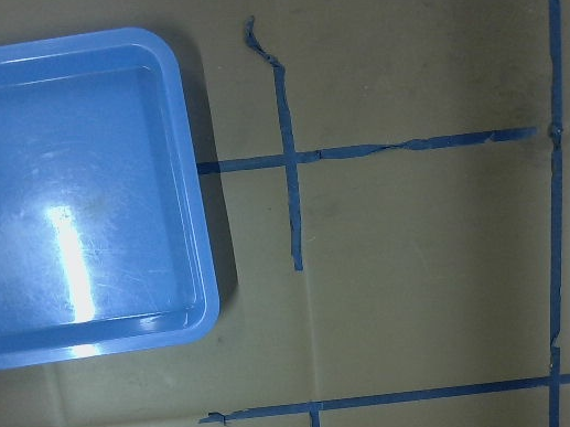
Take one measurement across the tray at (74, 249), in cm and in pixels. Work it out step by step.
True size ≈ 26.5 cm
Edges: (36, 41), (80, 356)
Size in pixels = √((80 - 36)² + (356 - 41)²) = 318 px
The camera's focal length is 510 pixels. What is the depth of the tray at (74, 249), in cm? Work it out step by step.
Depth = focal length × true size / size in pixels = 510 × 26.5 / 318 = 42.5 cm
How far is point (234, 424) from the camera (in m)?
0.51
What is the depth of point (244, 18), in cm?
43.1
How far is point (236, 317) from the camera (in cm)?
48.6
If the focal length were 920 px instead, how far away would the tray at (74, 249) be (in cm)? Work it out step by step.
Depth = focal length × true size / size in pixels = 920 × 26.5 / 318 = 76.7 cm
